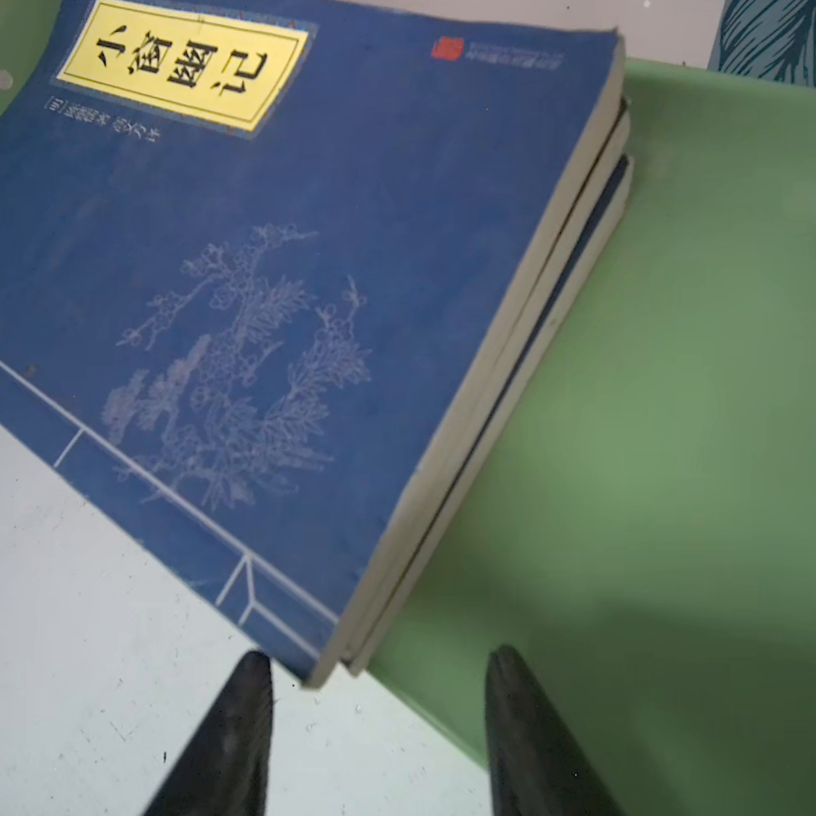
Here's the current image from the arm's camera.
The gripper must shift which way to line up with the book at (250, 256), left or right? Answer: Left
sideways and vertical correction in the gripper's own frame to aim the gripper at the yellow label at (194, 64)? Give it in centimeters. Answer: 4.9cm left, then 8.3cm up
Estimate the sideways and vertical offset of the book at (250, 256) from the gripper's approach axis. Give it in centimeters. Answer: 2.7cm left, then 4.8cm up
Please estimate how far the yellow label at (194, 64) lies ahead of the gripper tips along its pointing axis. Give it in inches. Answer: 4.5in
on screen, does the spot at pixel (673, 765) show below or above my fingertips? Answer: Below
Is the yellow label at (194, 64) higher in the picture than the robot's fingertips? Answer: Yes
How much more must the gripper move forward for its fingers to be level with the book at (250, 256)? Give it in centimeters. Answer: 6.1cm
